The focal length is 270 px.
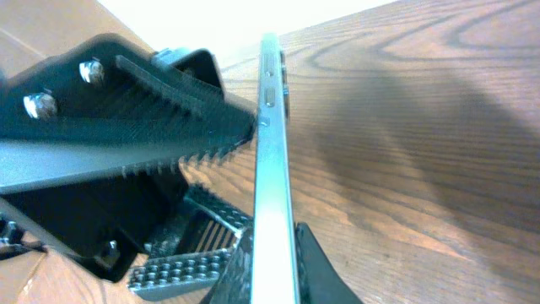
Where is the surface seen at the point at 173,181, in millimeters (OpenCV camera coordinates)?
(-55, 18, 161)

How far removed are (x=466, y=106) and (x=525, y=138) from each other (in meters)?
0.057

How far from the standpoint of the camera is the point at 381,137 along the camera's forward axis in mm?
307

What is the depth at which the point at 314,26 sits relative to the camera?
1.671 feet

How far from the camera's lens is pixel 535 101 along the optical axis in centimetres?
23.6

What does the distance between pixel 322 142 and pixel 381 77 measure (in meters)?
0.113

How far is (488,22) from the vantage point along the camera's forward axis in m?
0.301

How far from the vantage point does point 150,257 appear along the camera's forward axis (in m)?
0.145

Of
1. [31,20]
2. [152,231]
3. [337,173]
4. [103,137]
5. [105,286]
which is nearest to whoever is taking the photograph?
[103,137]

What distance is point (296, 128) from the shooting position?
0.397m

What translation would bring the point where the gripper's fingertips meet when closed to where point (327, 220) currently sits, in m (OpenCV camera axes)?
(0.065, 0.041, 0.200)

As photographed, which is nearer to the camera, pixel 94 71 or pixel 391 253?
pixel 94 71

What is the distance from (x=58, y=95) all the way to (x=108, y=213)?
6.3cm

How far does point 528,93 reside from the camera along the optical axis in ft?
0.794

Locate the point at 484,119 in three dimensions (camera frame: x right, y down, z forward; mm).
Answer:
(202, -29, 252)

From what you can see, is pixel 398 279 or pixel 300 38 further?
pixel 300 38

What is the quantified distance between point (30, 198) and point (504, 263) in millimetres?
280

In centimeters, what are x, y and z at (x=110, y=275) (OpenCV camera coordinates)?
(-8.1, 6.5, 14.0)

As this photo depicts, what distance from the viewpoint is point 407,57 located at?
0.343 m

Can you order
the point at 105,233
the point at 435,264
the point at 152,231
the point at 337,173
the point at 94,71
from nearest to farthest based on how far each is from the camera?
the point at 94,71 → the point at 105,233 → the point at 152,231 → the point at 435,264 → the point at 337,173

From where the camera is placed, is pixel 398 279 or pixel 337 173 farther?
pixel 337 173

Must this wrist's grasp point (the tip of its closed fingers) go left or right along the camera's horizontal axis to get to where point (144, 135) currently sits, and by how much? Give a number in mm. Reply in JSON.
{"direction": "left", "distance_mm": 32}

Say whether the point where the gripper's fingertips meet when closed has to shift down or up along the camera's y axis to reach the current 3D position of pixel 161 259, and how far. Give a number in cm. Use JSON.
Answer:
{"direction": "down", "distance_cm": 2.2}

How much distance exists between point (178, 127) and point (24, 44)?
81.8cm

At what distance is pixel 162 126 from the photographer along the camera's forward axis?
0.243 feet

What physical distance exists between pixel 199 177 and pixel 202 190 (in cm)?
31.3

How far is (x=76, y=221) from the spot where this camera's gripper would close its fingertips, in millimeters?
78
